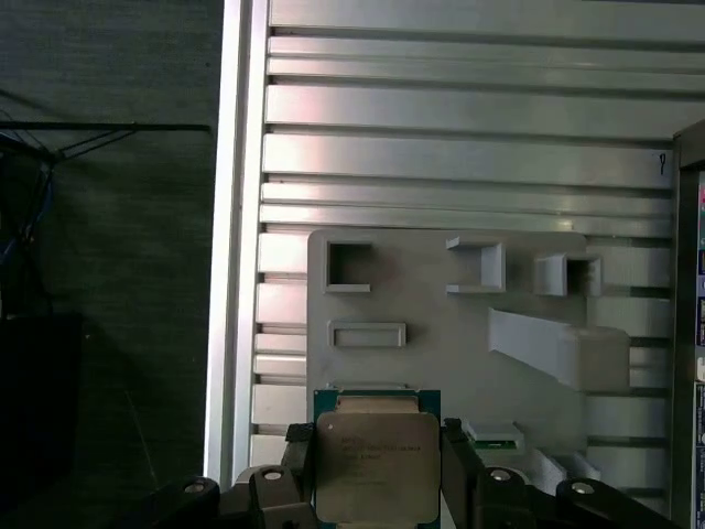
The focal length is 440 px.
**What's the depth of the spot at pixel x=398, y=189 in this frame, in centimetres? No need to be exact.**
35 centimetres.

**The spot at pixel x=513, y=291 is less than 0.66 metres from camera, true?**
Yes.

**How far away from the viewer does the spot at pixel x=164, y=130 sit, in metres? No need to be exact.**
1.23 metres.

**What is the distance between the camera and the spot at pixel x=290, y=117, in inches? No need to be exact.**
14 inches.

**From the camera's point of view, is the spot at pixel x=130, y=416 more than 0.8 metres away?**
Yes.

